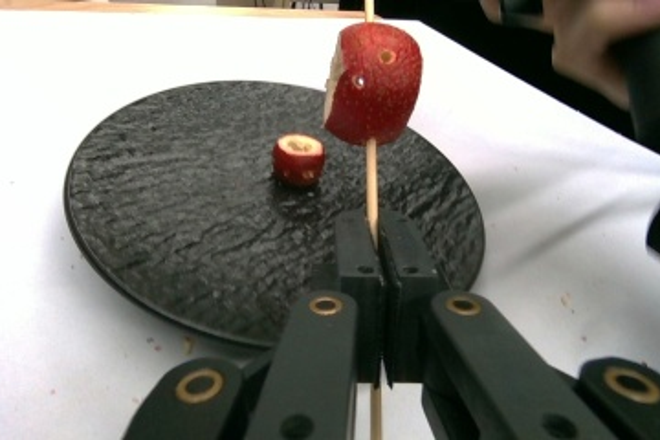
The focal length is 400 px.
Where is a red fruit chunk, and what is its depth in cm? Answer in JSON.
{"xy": [374, 81], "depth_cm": 9.5}
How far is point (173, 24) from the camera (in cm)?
38.8
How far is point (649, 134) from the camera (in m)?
0.139
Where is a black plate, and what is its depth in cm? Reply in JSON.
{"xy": [204, 239], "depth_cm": 17.6}
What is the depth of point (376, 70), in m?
0.094
